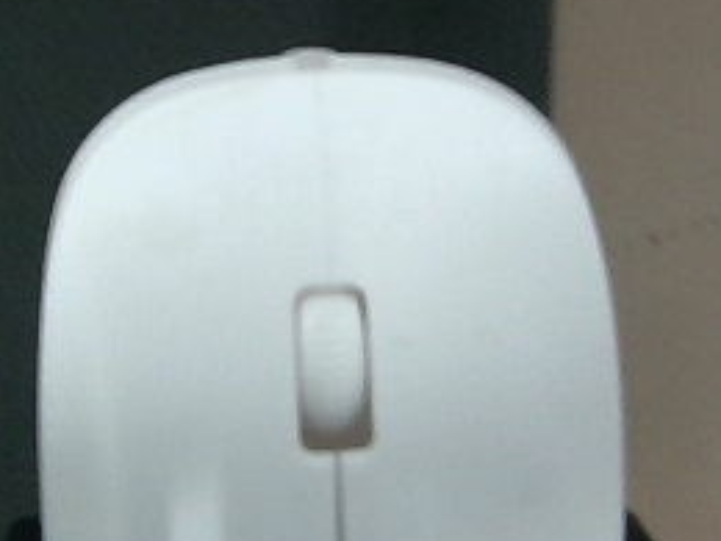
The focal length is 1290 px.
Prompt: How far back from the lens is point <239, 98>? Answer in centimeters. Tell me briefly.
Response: Point <239, 98> has a depth from the camera of 12.8 cm.

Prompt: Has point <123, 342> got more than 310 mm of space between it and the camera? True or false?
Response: False.

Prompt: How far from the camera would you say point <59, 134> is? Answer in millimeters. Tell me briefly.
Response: Seen from the camera, point <59, 134> lies at a depth of 203 mm.

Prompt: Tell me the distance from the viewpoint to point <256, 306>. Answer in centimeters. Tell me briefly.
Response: The distance from the camera to point <256, 306> is 12.9 cm.

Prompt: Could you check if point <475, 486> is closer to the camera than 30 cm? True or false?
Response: True.

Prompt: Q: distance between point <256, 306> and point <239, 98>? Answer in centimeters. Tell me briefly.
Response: Point <256, 306> and point <239, 98> sit about 2.1 cm from each other.

